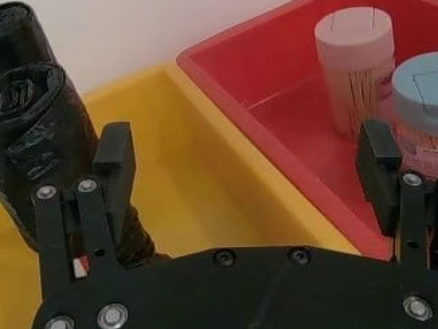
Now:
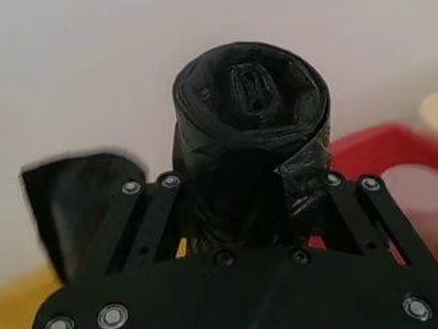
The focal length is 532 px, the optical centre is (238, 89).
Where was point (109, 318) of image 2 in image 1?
on the gripper
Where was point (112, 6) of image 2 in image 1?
out of view
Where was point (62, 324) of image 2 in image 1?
on the gripper
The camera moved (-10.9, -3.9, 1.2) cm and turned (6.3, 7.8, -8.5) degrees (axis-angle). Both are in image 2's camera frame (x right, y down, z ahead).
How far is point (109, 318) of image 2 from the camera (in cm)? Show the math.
Match in image 1: it moves with the camera, so can't triangulate
Estimated depth ≈ 10.6 cm
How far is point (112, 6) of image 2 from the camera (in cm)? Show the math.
Match in image 1: out of view, so can't triangulate
Estimated depth ≈ 32.5 cm
